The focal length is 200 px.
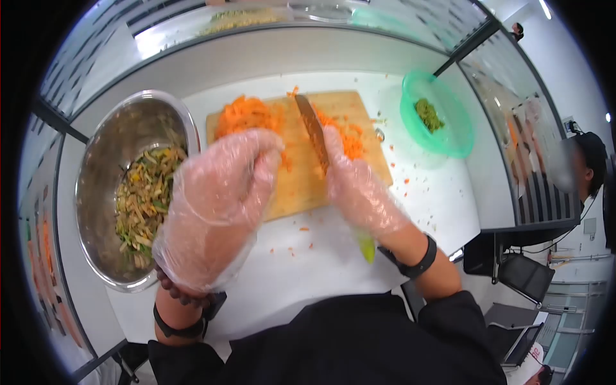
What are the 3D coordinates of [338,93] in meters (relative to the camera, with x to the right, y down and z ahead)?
(0.040, -0.222, 0.353)

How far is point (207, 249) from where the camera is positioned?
11.8 centimetres

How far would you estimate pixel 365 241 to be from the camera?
0.262 meters

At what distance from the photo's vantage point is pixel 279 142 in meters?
0.171

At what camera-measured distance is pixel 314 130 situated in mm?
299

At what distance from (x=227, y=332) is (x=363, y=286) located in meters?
0.273

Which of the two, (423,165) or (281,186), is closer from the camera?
(281,186)

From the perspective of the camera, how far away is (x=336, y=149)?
0.260 meters

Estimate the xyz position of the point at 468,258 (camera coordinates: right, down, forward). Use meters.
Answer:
(0.823, 0.303, 0.822)

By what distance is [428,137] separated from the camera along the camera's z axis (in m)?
0.412

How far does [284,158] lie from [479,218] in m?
0.553

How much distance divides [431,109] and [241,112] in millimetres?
450

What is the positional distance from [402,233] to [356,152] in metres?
0.174

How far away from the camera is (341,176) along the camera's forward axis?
0.240 metres

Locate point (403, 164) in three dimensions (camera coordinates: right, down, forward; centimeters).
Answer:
(18.2, -8.4, 39.3)

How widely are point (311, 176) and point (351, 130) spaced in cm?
12.3

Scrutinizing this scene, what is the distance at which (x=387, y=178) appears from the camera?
35.7 centimetres

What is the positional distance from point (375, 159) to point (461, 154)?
12.26 inches

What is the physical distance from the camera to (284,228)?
12.68 inches
